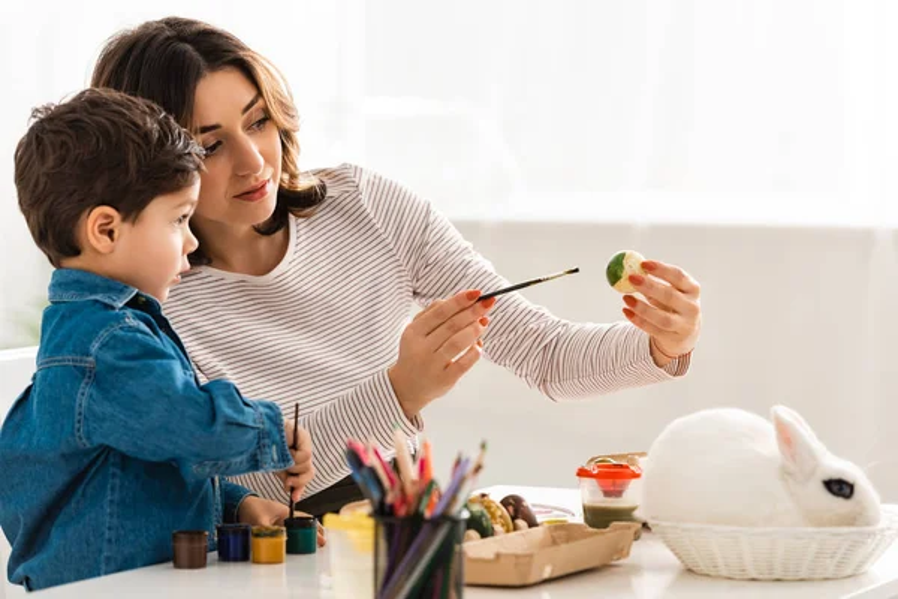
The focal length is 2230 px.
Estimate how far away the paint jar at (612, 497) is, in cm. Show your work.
Opposite edges: (602, 458), (602, 528)
Actual span ≈ 7.7 cm
Apparent span = 528 - 458 = 70 px
Distance = focal length · actual span / apparent span = 2230 · 7.7 / 70 = 245.3 cm
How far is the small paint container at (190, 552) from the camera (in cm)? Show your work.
Opposite edges: (190, 530), (190, 569)
Actual span ≈ 4.1 cm
Apparent span = 569 - 530 = 39 px
Distance = focal length · actual span / apparent span = 2230 · 4.1 / 39 = 234.4 cm
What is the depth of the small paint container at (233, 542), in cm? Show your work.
Opposite edges: (233, 523), (233, 562)
Actual span ≈ 4.1 cm
Apparent span = 562 - 523 = 39 px
Distance = focal length · actual span / apparent span = 2230 · 4.1 / 39 = 234.4 cm
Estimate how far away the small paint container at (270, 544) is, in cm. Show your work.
Opposite edges: (268, 525), (268, 564)
Actual span ≈ 4.1 cm
Apparent span = 564 - 525 = 39 px
Distance = focal length · actual span / apparent span = 2230 · 4.1 / 39 = 234.4 cm
